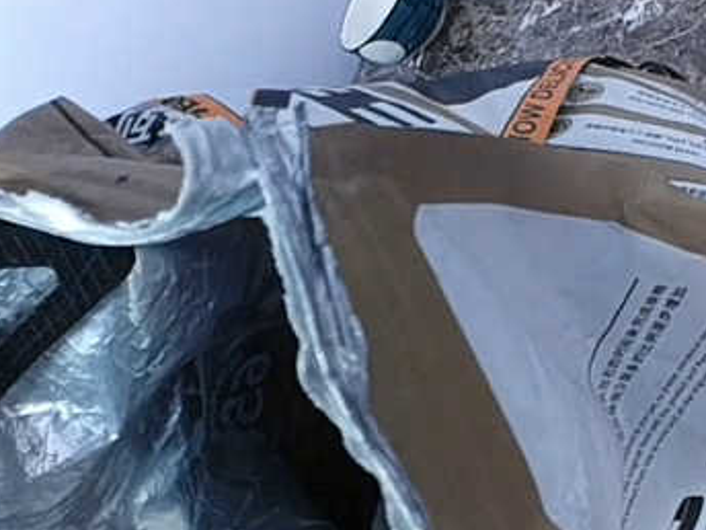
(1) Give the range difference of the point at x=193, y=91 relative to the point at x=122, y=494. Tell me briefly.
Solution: Around 0.567 m deeper.
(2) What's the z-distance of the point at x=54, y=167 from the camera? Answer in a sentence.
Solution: It's about 0.110 m away.
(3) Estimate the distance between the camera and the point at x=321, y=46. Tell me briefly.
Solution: Roughly 0.797 m from the viewpoint.
